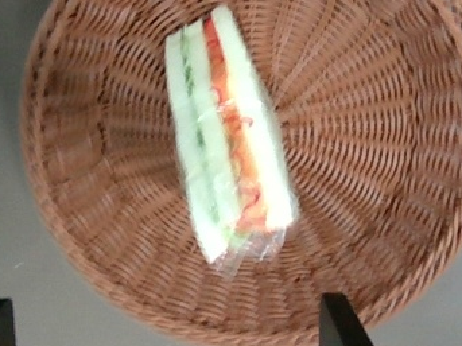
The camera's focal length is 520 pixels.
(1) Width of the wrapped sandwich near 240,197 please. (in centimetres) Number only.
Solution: 5.6
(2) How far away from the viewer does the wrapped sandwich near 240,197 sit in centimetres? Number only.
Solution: 25.9
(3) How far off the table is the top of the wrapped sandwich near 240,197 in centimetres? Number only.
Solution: 12.6
